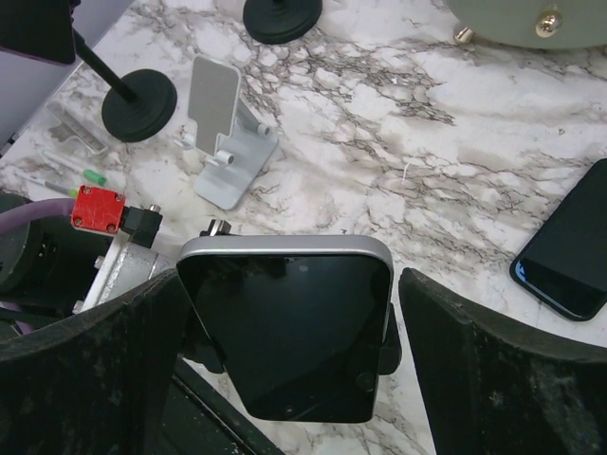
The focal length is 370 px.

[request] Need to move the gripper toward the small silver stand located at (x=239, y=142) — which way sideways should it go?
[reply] left
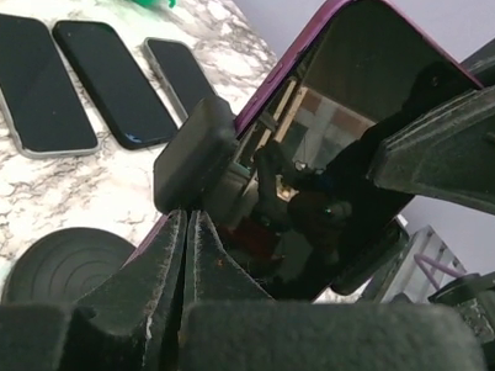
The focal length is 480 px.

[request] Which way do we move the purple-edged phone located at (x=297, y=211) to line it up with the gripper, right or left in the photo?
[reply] left
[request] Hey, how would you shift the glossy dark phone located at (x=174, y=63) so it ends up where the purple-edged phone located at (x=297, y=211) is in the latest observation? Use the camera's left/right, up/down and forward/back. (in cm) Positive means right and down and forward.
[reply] [7.1, 12.8, -39.7]
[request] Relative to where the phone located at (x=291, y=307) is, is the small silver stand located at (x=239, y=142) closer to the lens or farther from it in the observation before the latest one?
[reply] farther
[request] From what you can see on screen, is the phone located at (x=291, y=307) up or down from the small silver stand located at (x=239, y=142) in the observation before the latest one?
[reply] down
